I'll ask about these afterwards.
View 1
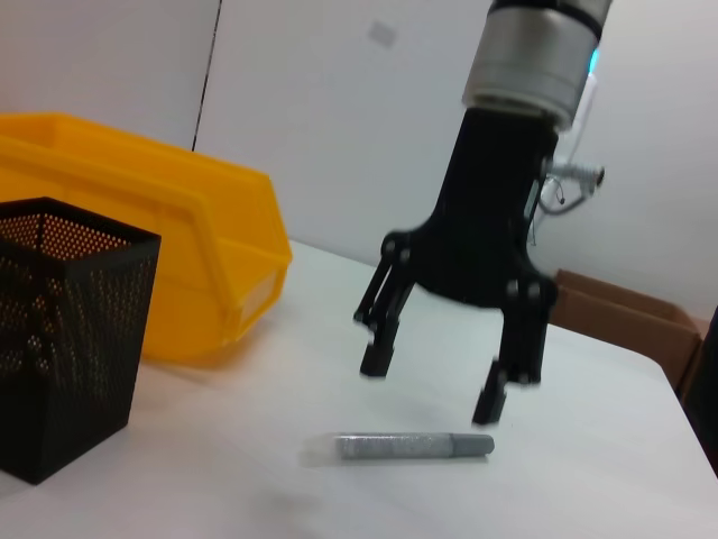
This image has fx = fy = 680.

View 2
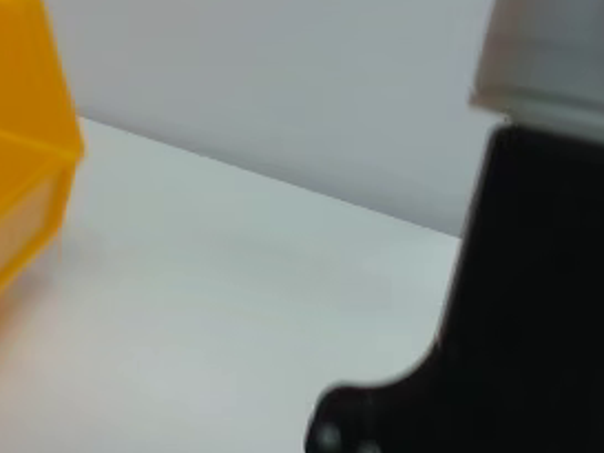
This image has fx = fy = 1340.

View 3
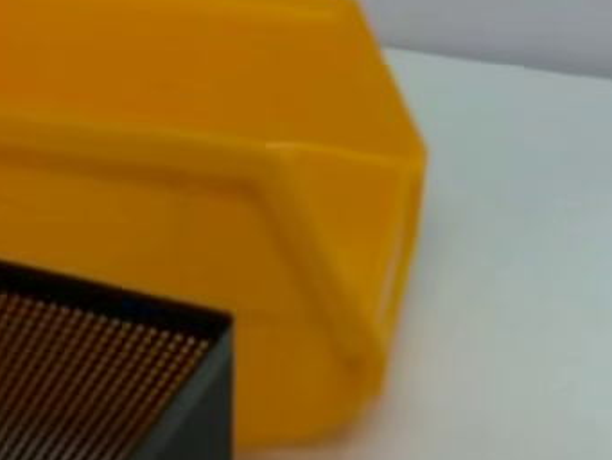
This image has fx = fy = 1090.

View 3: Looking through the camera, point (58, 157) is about 12 inches away.
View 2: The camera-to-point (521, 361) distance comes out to 11 inches.
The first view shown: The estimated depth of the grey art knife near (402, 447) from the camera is 16 inches.
